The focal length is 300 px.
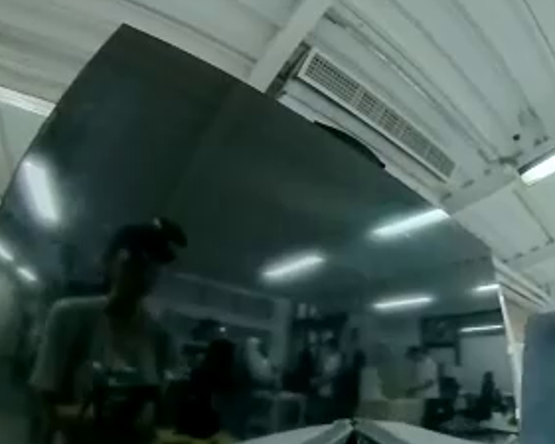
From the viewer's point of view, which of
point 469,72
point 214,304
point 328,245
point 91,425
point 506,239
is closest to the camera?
point 91,425

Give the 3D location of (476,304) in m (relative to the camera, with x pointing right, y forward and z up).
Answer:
(0.556, 0.692, -0.223)

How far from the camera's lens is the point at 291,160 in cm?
51.6

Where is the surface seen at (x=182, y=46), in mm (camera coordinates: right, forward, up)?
(-552, 1623, 985)

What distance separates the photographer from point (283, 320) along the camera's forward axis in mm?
383

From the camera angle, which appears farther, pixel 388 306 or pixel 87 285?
pixel 388 306

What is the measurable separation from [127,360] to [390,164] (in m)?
1.841

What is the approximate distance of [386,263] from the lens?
21.42 inches

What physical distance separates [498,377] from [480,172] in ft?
6.731

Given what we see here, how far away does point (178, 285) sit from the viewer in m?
0.335

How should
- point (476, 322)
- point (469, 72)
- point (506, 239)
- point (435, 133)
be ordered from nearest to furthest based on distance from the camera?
point (476, 322)
point (469, 72)
point (435, 133)
point (506, 239)

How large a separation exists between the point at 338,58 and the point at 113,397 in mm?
1822

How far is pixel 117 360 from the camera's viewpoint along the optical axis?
27.0cm

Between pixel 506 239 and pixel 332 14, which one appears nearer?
pixel 332 14

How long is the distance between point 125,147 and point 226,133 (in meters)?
0.150

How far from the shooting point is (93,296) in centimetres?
28.5

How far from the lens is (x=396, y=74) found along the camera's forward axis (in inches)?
64.09

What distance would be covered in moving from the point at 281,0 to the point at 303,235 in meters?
1.475

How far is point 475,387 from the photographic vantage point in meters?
0.542

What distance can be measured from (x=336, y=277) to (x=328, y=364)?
5.46 inches

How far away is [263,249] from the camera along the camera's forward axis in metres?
0.415

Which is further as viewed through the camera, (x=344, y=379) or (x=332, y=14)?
(x=332, y=14)

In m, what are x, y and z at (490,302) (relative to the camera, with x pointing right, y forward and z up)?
(0.659, 0.751, -0.238)
